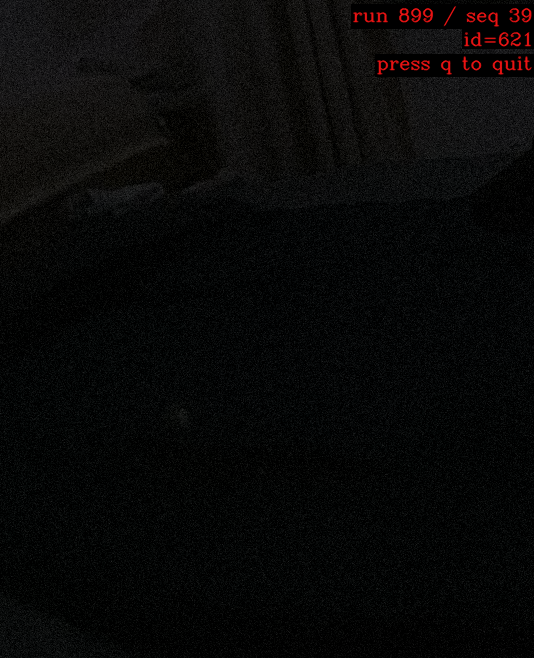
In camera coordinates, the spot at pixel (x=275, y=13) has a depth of 5.5 ft.
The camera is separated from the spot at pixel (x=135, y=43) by 5.8 ft.
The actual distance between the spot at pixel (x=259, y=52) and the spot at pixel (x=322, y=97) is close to 0.8 ft.
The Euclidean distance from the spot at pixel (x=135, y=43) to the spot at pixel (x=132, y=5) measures 0.7 ft.
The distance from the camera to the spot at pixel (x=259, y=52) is 5.6 ft.
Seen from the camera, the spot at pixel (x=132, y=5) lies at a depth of 5.9 ft.
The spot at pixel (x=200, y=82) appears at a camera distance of 5.8 ft.
